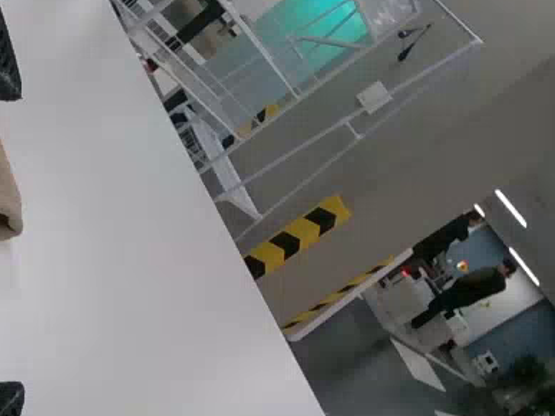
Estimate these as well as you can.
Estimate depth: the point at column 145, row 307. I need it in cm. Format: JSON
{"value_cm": 41}
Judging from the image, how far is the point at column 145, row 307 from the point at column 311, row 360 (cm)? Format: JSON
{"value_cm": 335}
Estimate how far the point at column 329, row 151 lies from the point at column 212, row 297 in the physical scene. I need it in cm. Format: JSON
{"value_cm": 205}
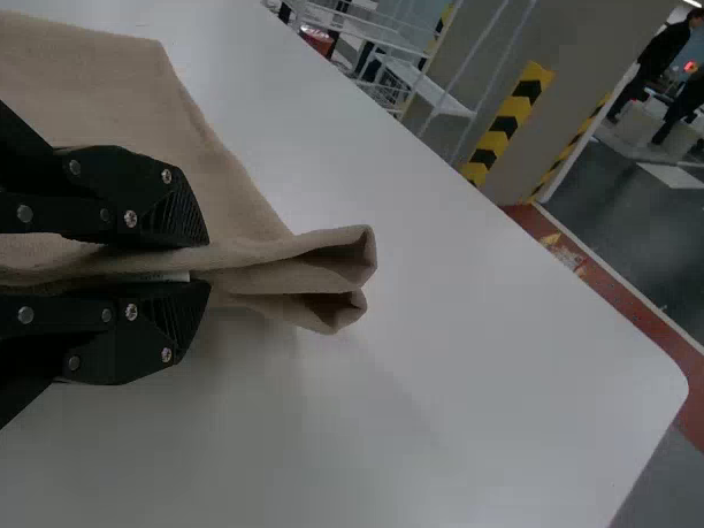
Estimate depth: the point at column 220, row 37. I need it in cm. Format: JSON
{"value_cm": 62}
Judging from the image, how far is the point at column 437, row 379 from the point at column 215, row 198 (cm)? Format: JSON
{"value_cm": 20}
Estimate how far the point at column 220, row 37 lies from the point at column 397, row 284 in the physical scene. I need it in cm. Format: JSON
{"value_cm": 47}
